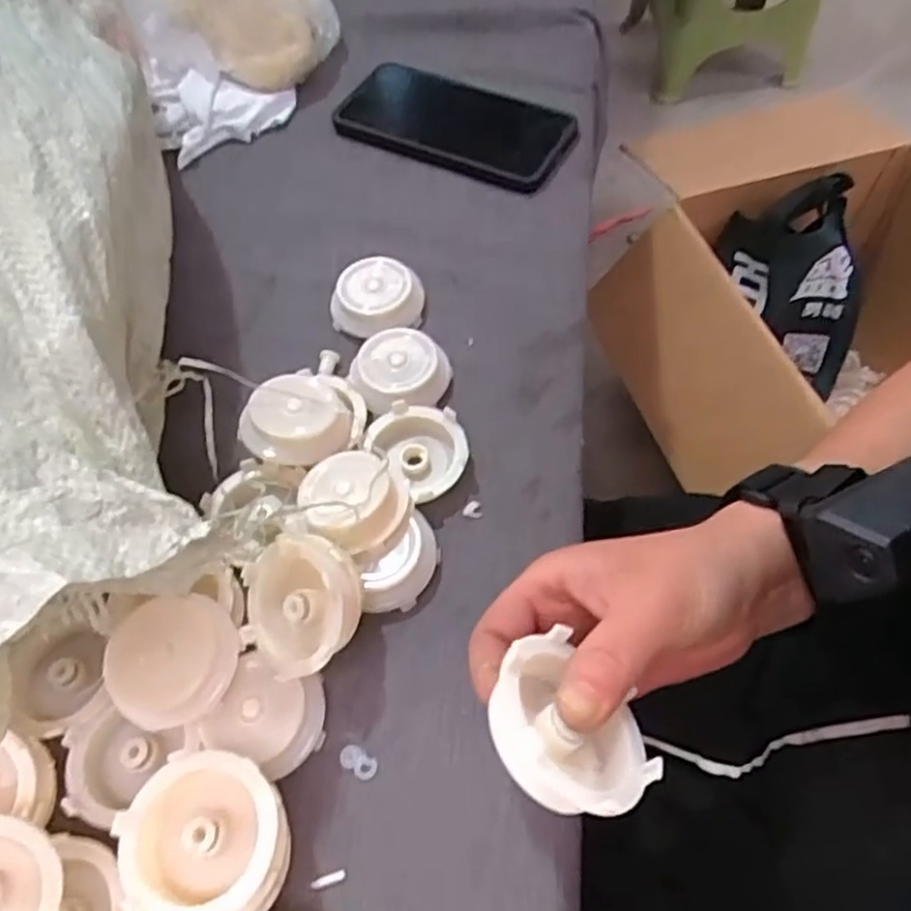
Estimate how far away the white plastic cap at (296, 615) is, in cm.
29.9
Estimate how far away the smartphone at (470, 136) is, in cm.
49.4
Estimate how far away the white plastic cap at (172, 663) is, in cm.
29.3
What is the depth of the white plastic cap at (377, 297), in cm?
40.9
